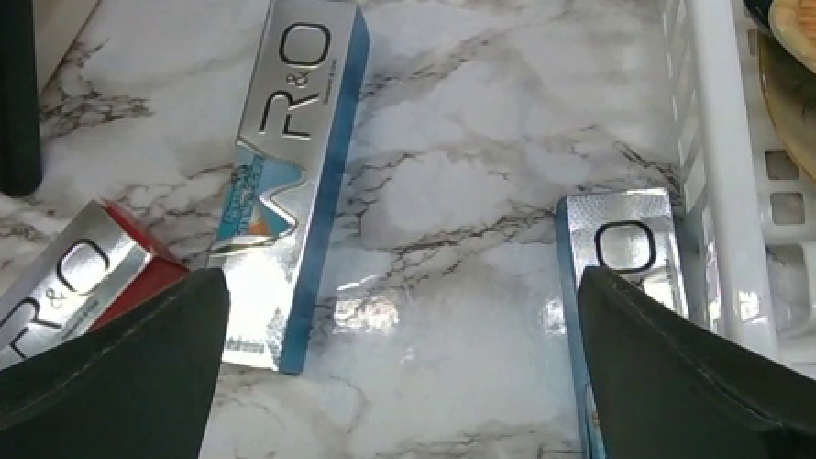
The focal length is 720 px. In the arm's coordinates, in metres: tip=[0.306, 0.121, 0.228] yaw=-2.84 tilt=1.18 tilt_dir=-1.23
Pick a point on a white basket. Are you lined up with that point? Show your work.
White basket: at (804, 283)
Where the gripper would land, going straight down: (469, 363)
Offset right in the picture: about 0.158 m
Offset up in the picture: about 0.031 m
Picture right, in the arm's axes = (cos(yaw), sin(yaw)) = (cos(-2.84), sin(-2.84)) = (-0.955, -0.297)
Picture up, in the arm's axes = (-sin(yaw), cos(yaw)) = (0.297, -0.955)
Move = offset right * picture right + offset up * picture up = 0.158 * (-0.955, -0.297) + 0.031 * (0.297, -0.955) = (-0.142, -0.077) m
New position = tip + move = (0.306, 0.121) + (-0.142, -0.077) = (0.164, 0.044) m
Length of the move = sqrt((-0.142)^2 + (-0.077)^2) = 0.162 m
Lined up (within 0.02 m)? 0.162 >= 0.02, so no
